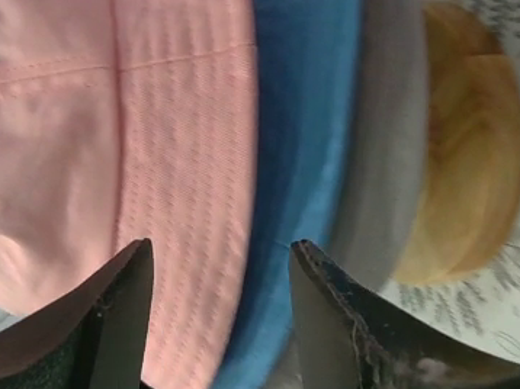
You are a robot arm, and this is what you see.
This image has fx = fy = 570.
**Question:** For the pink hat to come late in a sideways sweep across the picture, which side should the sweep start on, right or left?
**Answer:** Right

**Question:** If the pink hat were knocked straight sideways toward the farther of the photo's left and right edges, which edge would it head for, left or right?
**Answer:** Right

